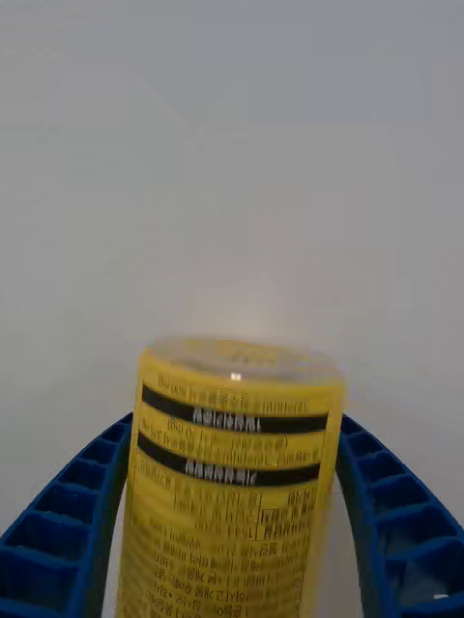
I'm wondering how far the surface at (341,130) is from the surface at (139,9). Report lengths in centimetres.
That's roughly 12.3 centimetres.

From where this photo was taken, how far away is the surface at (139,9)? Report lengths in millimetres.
It's about 194 millimetres away.

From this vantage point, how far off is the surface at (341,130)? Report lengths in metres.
Roughly 0.179 metres from the viewpoint.

